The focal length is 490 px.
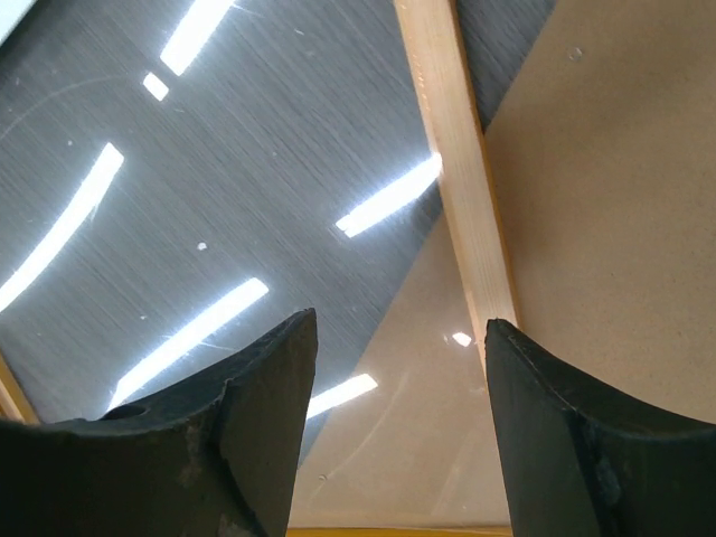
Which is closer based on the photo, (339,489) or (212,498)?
(212,498)

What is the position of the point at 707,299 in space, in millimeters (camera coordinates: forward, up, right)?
(181, -12, 142)

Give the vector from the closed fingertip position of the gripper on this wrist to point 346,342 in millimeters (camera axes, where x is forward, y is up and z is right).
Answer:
(93, -20, -17)

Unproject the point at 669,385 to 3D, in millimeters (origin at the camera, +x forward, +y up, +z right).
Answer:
(199, -52, 137)

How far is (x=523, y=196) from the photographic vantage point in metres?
0.190

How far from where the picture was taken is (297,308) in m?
0.244

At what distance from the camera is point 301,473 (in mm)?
284

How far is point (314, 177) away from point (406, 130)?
0.151ft

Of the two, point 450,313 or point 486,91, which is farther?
point 450,313

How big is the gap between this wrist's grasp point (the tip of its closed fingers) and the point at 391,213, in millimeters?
74

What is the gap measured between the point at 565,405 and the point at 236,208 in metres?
0.188

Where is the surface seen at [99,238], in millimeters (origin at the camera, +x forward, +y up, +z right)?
(266, 15, -134)

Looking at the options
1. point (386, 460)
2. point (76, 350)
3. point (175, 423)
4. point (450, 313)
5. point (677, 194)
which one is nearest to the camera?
point (175, 423)

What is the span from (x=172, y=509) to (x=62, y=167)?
24.2cm

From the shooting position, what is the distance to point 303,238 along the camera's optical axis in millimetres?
228

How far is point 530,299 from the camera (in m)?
0.205

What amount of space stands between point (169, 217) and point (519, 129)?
17.0 cm

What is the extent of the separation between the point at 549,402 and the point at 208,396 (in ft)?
0.192

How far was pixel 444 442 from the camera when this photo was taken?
0.806 feet

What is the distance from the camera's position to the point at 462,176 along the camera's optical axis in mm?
193

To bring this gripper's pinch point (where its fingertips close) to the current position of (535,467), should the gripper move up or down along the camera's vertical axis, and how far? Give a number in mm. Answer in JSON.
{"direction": "down", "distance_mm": 19}

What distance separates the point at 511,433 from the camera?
10.5cm

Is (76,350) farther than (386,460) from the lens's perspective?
Yes

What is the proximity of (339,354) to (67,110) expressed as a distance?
0.174m

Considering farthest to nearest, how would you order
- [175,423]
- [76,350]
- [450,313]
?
[76,350]
[450,313]
[175,423]

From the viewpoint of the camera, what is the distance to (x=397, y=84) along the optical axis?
191 millimetres

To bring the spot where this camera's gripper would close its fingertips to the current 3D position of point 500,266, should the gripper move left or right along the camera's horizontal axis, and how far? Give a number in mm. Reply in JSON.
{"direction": "right", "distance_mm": 49}
